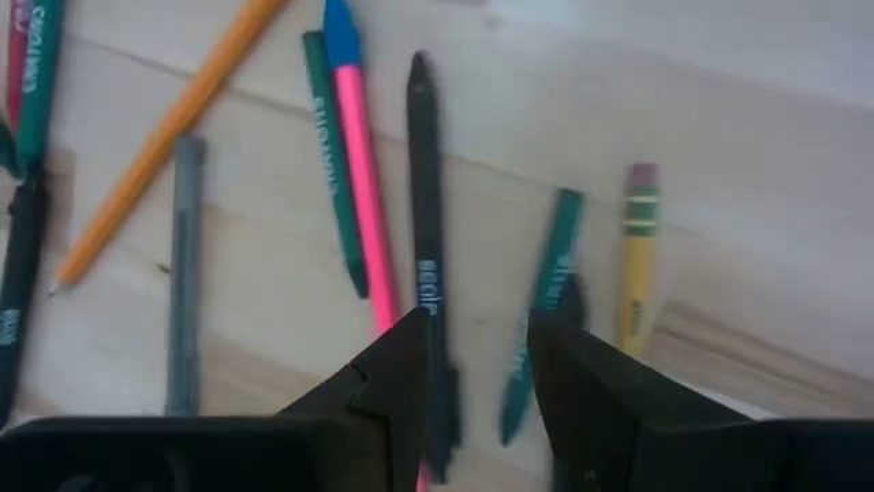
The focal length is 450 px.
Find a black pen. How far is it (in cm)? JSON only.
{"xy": [426, 260], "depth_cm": 14.4}
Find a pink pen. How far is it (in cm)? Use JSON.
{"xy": [358, 178], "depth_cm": 14.4}
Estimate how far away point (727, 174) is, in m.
0.126
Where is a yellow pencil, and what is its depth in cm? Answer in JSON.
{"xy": [635, 260], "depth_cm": 13.3}
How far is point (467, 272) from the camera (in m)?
0.149
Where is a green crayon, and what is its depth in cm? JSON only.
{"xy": [332, 163], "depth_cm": 14.7}
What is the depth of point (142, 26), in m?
0.160
